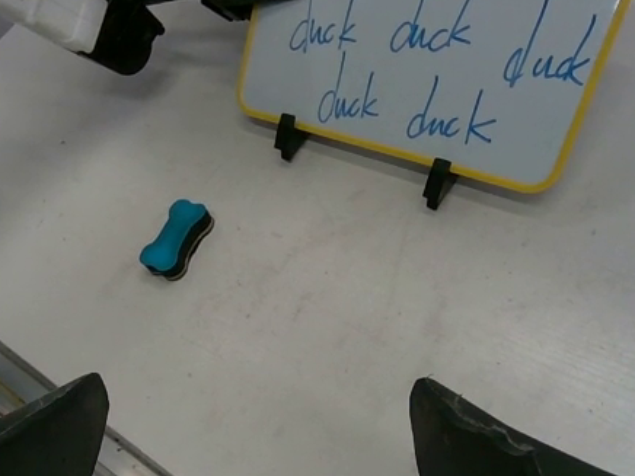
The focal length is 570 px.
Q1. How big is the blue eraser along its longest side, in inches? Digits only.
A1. 2.9

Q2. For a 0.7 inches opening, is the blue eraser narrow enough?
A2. no

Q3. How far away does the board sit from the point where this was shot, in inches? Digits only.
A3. 16.5

